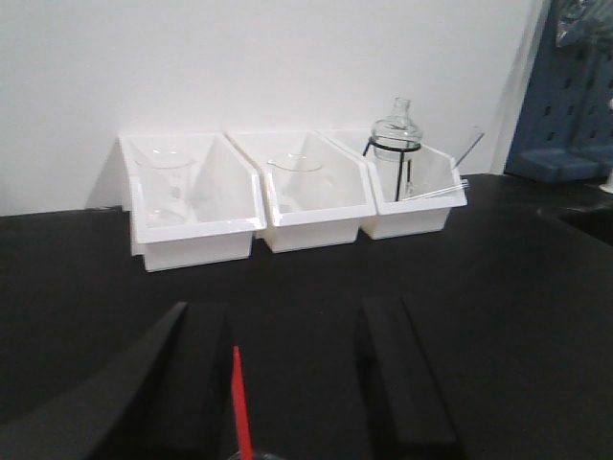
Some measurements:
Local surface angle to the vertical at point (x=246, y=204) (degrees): 17
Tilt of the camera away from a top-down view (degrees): 63
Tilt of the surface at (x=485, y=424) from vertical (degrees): 90
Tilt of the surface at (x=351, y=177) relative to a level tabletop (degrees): 71
